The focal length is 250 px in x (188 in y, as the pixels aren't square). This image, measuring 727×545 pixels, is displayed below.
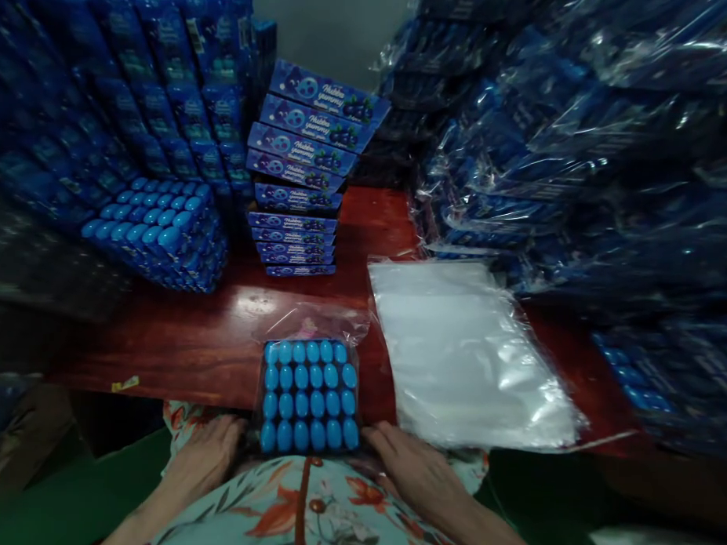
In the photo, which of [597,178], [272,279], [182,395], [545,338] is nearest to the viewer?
[182,395]

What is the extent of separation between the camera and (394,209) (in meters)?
0.699

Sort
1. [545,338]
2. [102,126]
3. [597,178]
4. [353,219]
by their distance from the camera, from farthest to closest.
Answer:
[353,219] > [545,338] > [597,178] > [102,126]

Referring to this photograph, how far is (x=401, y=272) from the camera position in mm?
535

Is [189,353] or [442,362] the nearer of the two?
[189,353]

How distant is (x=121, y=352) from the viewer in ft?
1.030

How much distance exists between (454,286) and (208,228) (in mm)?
473

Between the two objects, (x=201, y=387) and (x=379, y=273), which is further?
(x=379, y=273)

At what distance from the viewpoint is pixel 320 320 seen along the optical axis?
16.80 inches

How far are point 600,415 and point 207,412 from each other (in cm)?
63.1

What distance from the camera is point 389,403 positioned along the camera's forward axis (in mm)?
392

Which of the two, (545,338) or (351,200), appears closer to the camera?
(545,338)

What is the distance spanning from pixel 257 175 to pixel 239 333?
0.341m

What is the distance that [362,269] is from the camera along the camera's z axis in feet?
1.775

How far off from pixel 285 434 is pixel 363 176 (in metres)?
0.755

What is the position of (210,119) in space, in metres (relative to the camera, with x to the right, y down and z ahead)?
(-0.175, -0.239, 0.252)

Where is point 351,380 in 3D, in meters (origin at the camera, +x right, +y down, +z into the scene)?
(-0.018, 0.190, 0.337)

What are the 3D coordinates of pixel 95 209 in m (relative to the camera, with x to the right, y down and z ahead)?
(-0.341, -0.112, 0.236)

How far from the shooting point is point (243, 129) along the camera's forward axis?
0.899 feet

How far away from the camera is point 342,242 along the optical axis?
58.9 centimetres

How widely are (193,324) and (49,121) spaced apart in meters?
0.390

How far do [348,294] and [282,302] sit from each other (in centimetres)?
13.3

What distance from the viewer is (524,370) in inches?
18.37
